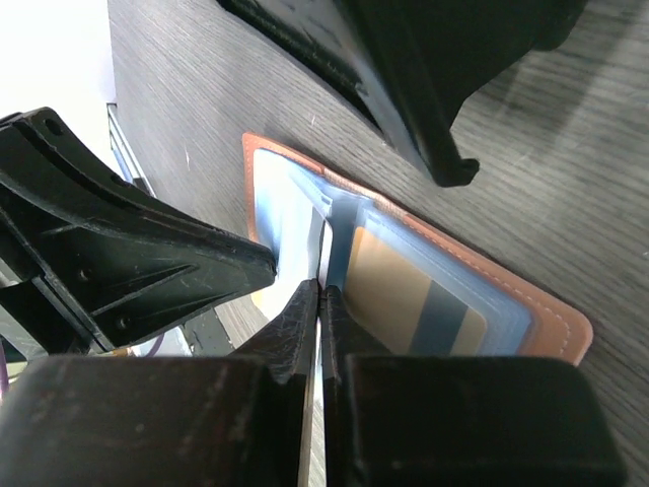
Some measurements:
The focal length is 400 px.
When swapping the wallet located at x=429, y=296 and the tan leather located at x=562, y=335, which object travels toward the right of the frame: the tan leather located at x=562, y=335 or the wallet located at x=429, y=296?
the wallet

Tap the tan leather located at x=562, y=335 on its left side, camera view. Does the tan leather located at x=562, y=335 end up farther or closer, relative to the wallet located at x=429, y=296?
farther

